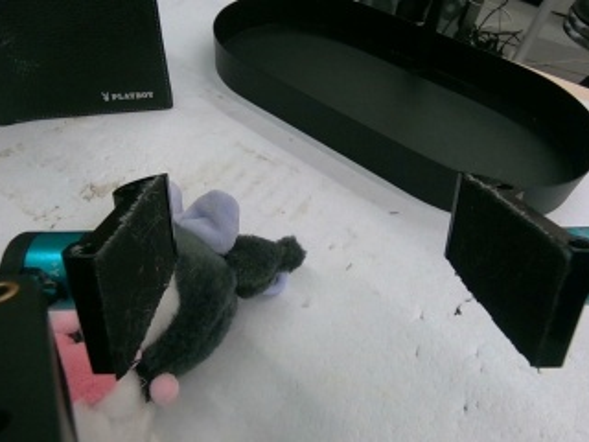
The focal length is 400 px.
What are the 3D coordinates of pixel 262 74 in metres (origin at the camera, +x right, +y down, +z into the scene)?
(-0.022, -0.101, 0.274)

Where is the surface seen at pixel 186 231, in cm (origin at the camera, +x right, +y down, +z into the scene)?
(-4.2, 0.4, 15.5)

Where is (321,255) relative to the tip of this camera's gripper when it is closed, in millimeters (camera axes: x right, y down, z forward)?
(9, 12, 101)

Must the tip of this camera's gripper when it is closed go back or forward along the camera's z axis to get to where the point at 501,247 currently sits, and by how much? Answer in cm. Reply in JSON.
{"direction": "back", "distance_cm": 2.1}

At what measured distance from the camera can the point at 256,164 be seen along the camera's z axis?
0.254m

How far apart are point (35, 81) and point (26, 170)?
5.8 centimetres

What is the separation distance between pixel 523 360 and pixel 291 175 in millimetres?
155

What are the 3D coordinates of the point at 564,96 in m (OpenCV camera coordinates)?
(0.191, -0.088, 0.289)

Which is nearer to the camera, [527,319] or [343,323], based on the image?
[527,319]

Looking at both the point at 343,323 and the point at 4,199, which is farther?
the point at 4,199

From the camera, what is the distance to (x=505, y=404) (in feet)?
0.564

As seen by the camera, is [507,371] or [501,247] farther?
[507,371]

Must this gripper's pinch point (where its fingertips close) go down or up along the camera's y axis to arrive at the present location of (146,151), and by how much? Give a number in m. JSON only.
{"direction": "up", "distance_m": 0.051}

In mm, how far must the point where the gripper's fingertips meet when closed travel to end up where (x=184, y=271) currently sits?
50

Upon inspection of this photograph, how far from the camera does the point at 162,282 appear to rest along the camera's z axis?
0.099 metres

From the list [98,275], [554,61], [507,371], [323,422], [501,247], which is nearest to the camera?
[98,275]

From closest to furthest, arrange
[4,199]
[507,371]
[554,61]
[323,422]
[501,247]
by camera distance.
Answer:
[501,247]
[323,422]
[507,371]
[4,199]
[554,61]

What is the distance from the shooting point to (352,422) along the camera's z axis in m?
0.160

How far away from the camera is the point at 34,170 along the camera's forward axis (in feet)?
0.761

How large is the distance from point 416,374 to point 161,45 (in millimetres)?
239

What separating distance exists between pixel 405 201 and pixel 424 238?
28 mm

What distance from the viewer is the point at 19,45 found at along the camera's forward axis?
0.735ft

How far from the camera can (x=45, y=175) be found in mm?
230

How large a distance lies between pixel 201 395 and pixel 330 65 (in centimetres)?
28.4

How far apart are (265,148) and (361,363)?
0.150 meters

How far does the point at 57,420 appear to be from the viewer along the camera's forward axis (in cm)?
4.5

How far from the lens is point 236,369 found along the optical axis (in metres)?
0.169
